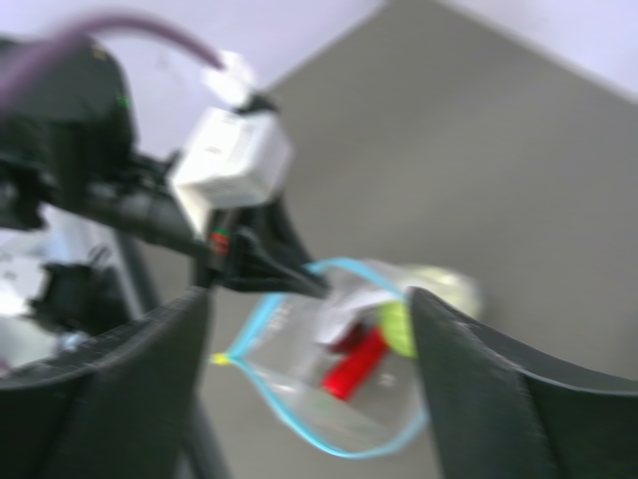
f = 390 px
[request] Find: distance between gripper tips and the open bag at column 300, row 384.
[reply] approx. 24.9 centimetres
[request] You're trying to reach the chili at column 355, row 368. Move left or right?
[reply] right
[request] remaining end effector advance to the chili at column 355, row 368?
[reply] approx. 8.5 centimetres
